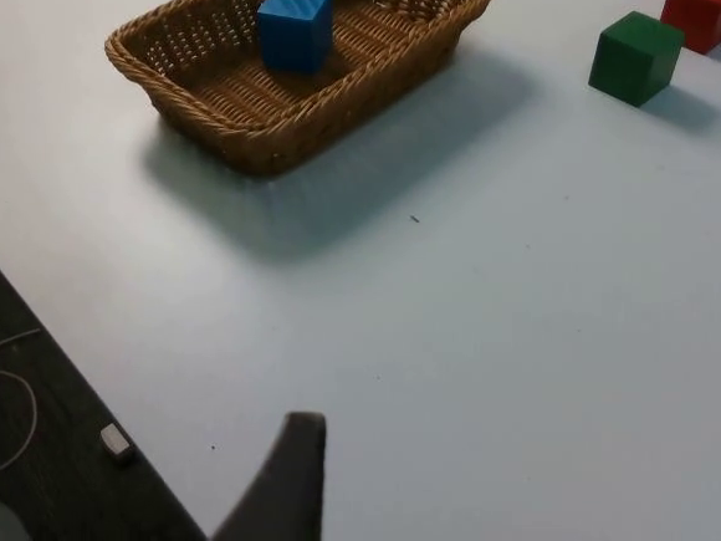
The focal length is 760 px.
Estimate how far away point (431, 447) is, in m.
0.43
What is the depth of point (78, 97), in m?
0.67
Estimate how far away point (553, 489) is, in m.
0.41
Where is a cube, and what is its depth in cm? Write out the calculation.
Position in the image: (295, 27)
Opposite edges: (257, 28), (331, 28)
Span in the image = 331 - 257 = 74 px
Real span: about 6.5 cm
Depth = focal length * real span / span in the image = 760 * 6.5 / 74 = 66.8 cm
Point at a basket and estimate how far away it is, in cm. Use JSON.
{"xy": [238, 136], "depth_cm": 52.7}
